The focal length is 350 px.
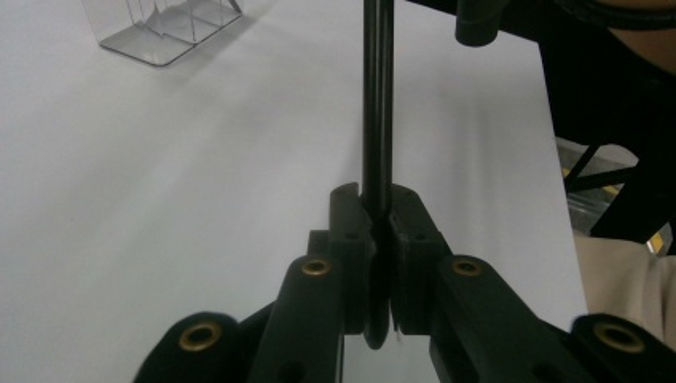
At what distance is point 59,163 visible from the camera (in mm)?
187

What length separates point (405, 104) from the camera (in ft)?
0.954

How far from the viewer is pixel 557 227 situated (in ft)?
0.757

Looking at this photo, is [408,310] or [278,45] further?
[278,45]

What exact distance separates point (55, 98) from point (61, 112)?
1.5cm

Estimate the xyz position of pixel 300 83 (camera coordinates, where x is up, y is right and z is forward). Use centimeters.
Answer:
(8.8, -3.1, 28.1)

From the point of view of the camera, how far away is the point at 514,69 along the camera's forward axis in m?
0.378

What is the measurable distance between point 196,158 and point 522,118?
27.8 centimetres

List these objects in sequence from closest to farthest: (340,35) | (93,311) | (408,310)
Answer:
(408,310) → (93,311) → (340,35)

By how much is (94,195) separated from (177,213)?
0.043 m

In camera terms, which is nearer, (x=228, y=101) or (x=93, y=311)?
(x=93, y=311)

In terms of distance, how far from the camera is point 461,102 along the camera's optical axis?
0.310m

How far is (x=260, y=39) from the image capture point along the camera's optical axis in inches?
12.40

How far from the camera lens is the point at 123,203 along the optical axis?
179 mm

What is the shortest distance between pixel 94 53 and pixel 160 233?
0.577 ft

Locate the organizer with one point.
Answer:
[163, 26]

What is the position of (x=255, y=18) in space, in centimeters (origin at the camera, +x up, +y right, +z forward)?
(17.1, -8.1, 33.9)

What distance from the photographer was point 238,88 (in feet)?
0.856
